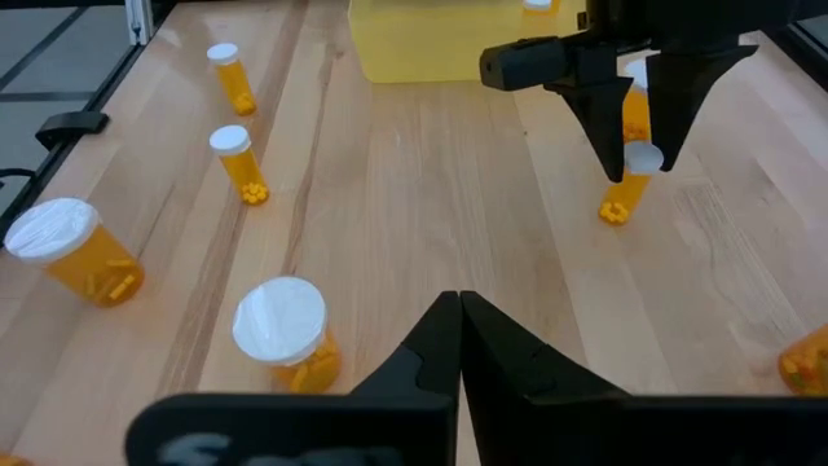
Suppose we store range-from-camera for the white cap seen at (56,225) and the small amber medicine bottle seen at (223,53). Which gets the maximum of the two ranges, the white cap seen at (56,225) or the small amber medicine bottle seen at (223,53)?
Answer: The small amber medicine bottle.
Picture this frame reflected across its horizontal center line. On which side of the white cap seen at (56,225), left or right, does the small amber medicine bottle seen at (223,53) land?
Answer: Right.
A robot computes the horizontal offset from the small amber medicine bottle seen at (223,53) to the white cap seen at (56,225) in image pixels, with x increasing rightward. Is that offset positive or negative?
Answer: Negative.
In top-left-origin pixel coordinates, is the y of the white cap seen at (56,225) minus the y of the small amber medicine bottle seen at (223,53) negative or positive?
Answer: Positive.
